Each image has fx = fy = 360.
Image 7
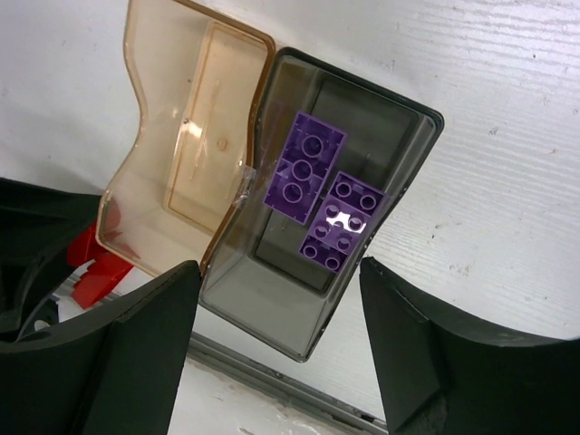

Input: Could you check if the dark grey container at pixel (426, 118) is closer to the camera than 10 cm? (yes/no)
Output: No
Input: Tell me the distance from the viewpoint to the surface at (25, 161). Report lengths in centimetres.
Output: The distance between the lens and the surface at (25, 161) is 32.4 cm.
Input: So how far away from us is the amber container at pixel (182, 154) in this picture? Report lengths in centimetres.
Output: The amber container at pixel (182, 154) lies at roughly 26.8 cm from the camera.
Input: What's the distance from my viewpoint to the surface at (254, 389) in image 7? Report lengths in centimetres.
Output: The range from the camera to the surface at (254, 389) in image 7 is 32.9 cm.
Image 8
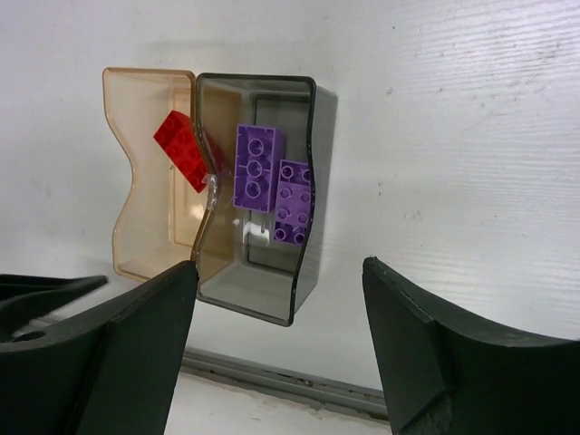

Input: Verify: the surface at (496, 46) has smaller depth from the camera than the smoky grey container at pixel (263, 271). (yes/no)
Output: Yes
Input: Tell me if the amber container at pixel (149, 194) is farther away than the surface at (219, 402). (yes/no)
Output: No
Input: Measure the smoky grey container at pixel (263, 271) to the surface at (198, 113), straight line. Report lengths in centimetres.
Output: The surface at (198, 113) lies at a distance from the smoky grey container at pixel (263, 271) of about 14.6 cm.
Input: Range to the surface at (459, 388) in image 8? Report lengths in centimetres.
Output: The camera sees the surface at (459, 388) in image 8 at a depth of 6.4 cm.
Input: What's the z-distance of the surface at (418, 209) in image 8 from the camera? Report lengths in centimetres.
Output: Relative to the camera, the surface at (418, 209) in image 8 sits at a depth of 25.3 cm.
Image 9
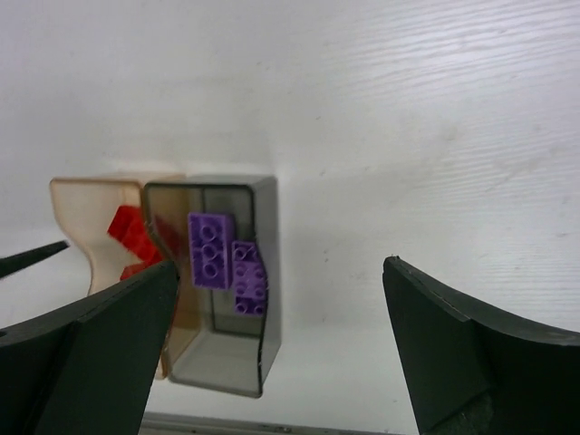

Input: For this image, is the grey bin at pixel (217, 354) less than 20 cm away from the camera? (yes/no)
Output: No
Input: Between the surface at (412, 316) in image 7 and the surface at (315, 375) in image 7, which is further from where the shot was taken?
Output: From the camera's viewpoint, the farther of the surface at (315, 375) in image 7 and the surface at (412, 316) in image 7 is the surface at (315, 375) in image 7.
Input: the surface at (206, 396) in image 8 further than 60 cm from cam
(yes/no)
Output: No
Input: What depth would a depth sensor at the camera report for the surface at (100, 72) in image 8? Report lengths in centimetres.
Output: Seen from the camera, the surface at (100, 72) in image 8 lies at a depth of 33.2 cm.
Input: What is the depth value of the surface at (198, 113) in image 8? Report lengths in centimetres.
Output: The surface at (198, 113) in image 8 appears at a camera distance of 23.0 cm.
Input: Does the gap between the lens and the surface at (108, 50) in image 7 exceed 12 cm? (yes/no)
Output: Yes
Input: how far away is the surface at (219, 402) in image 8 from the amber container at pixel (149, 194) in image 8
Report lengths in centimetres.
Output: distance from the amber container at pixel (149, 194) in image 8 to the surface at (219, 402) in image 8 is roughly 22.5 cm
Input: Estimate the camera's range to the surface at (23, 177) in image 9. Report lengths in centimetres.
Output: The camera depth at the surface at (23, 177) in image 9 is 34.7 cm.
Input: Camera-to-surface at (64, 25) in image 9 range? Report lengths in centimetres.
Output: The distance between the camera and the surface at (64, 25) in image 9 comes out to 29.5 cm.
